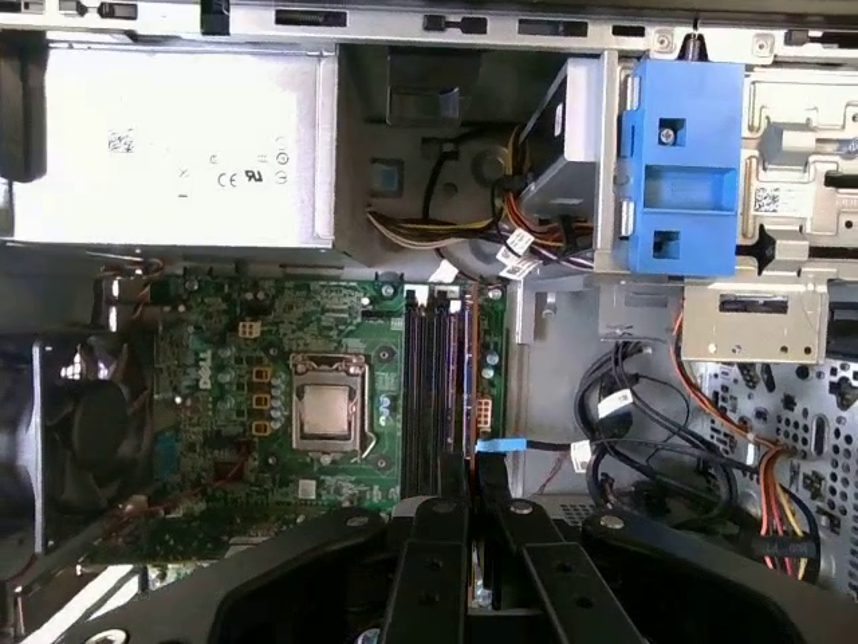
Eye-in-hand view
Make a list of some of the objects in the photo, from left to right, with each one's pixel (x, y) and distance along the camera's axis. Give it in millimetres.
- black cooling fan: [98, 432]; 259 mm
- green motherboard: [279, 404]; 354 mm
- black cable bundle: [613, 362]; 357 mm
- blue plastic drive bracket: [680, 152]; 202 mm

